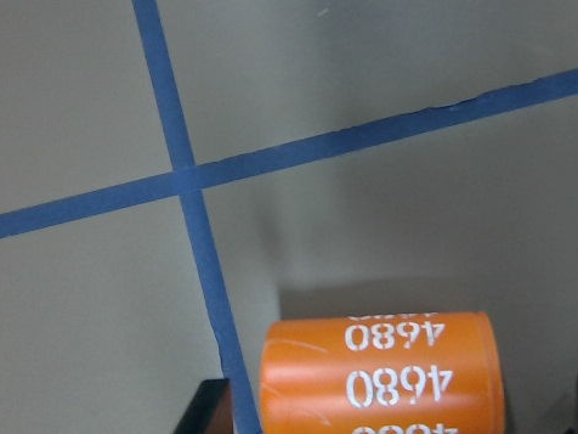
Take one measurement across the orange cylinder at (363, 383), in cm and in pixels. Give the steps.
Real size: about 8.0 cm
Endpoints: (259, 388), (501, 377)
Apparent size = sqrt((501 - 259)^2 + (388 - 377)^2) = 242 px
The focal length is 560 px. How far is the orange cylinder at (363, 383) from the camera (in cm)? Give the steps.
Depth = focal length * real size / apparent size = 560 * 8.0 / 242 = 18.5 cm
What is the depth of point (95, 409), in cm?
23.7
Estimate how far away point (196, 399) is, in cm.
13.4
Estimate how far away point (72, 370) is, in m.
0.238
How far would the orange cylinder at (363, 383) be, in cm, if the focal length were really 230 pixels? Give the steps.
Depth = focal length * real size / apparent size = 230 * 8.0 / 242 = 7.6 cm
